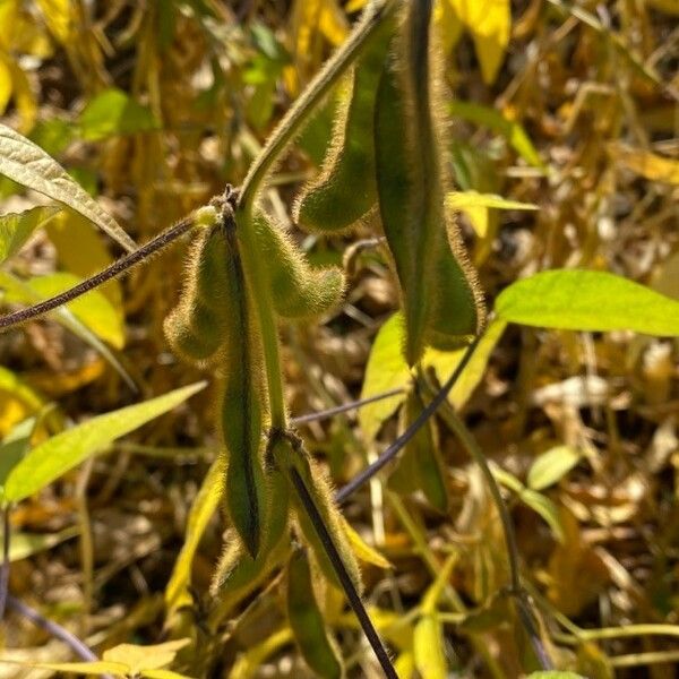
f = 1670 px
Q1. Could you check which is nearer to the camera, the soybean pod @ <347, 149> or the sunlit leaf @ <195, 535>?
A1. the soybean pod

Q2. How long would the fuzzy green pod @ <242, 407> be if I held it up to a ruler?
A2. 5.4 cm

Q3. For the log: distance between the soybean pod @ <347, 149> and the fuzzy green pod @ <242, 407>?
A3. 4.5 cm

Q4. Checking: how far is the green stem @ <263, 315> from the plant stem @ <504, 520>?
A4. 9.7 cm

